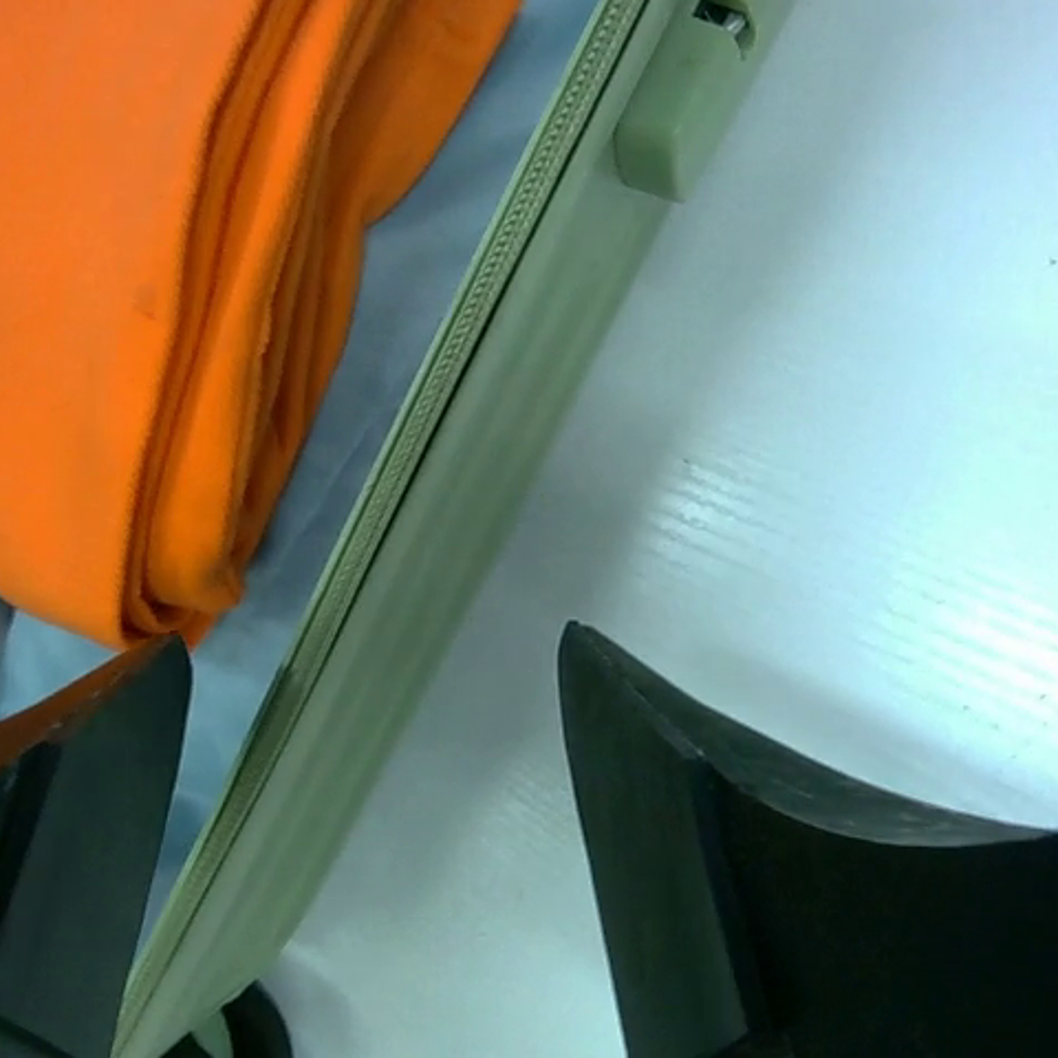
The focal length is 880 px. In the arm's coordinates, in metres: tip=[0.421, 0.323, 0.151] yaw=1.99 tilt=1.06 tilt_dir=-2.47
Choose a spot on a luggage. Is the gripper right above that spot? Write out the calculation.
Luggage: pixel (642, 109)
Where the gripper would land: (558, 647)
Error right in the picture ≈ 0.049 m
Error up in the picture ≈ 0.092 m
Picture right, in the arm's axes = (cos(yaw), sin(yaw)) = (cos(1.99), sin(1.99)) = (-0.407, 0.913)
Picture up, in the arm's axes = (-sin(yaw), cos(yaw)) = (-0.913, -0.407)
Move = error right * picture right + error up * picture up = 0.049 * (-0.407, 0.913) + 0.092 * (-0.913, -0.407) = (-0.104, 0.007) m
New position = tip + move = (0.421, 0.323) + (-0.104, 0.007) = (0.317, 0.330) m
Length of the move = sqrt((-0.104)^2 + 0.007^2) = 0.104 m
Lined up (within 0.02 m)? 0.104 >= 0.02, so no
